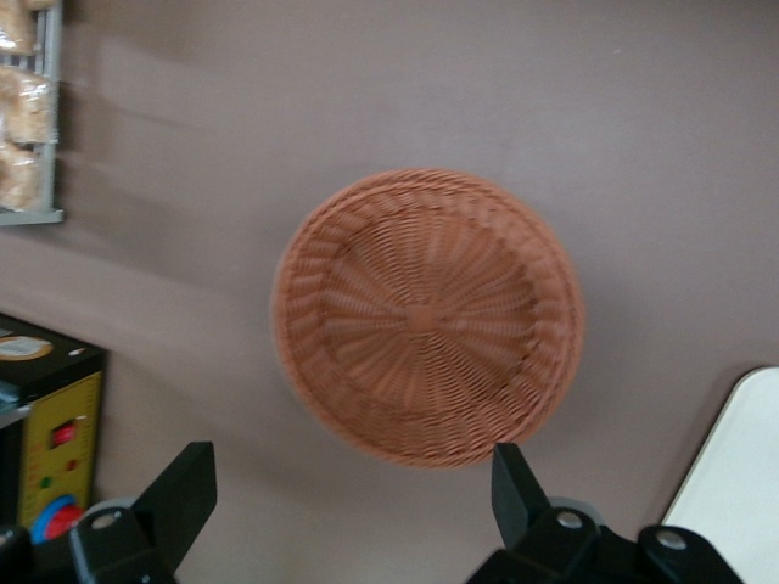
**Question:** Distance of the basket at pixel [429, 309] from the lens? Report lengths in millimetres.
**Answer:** 480

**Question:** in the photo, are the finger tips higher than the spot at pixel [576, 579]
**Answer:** yes

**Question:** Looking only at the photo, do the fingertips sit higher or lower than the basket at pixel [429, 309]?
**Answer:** lower

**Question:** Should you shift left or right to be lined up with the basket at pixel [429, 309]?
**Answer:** right

